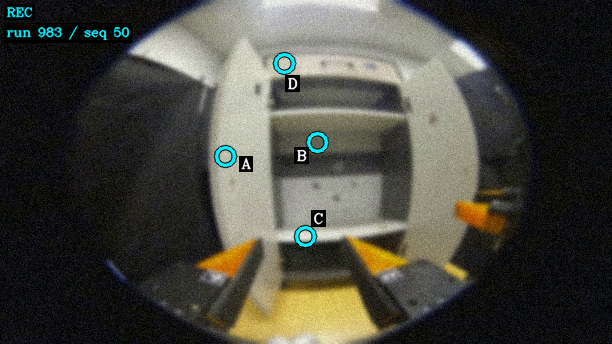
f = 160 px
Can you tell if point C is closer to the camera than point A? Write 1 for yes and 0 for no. 0
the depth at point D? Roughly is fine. That's 35 cm.
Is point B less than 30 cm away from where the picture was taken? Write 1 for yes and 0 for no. 0
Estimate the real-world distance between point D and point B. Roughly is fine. Roughly 38 cm.
